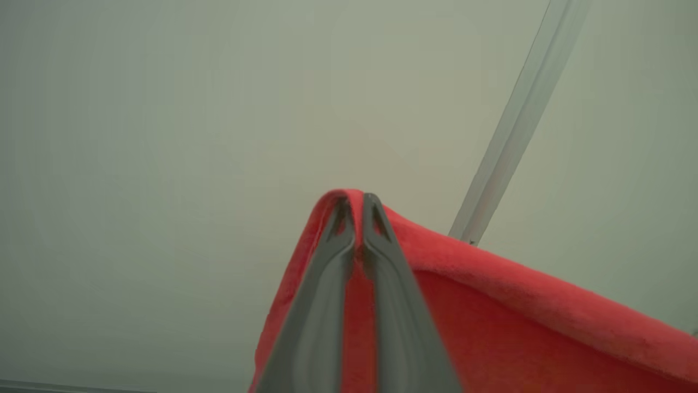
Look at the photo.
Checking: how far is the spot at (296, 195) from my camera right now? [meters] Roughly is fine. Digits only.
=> 0.38
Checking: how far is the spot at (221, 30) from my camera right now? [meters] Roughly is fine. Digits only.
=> 0.30
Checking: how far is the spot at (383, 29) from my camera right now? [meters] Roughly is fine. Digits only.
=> 0.32
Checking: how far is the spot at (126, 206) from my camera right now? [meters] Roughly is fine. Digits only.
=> 0.36
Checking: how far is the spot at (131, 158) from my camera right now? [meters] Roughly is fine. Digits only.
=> 0.34
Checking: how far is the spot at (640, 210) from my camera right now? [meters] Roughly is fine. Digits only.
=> 0.49
